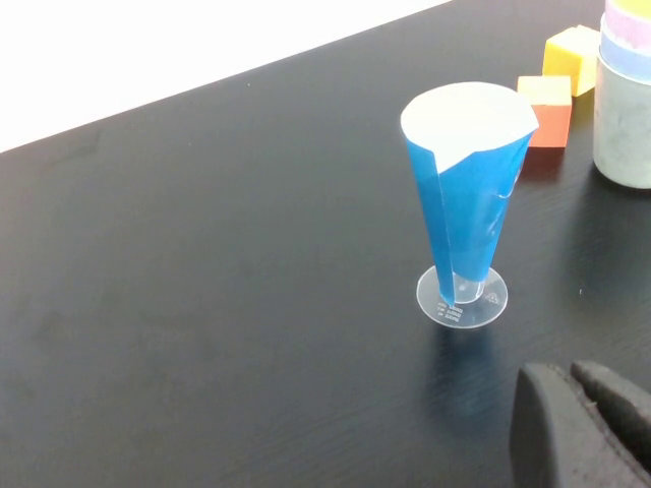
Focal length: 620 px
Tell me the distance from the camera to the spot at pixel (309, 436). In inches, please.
Roughly 13.0 in from the viewpoint.
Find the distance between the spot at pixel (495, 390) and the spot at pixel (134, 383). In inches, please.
Somewhere around 8.2 in.
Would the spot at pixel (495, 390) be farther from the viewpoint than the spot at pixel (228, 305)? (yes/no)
No
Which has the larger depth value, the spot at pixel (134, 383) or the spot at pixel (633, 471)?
The spot at pixel (134, 383), I'd say.
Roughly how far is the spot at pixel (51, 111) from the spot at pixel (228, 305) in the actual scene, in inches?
12.6 in or so.
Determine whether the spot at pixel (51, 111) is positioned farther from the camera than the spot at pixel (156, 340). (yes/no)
Yes
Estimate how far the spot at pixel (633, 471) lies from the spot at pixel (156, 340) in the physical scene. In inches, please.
Around 13.8 in, point to point.
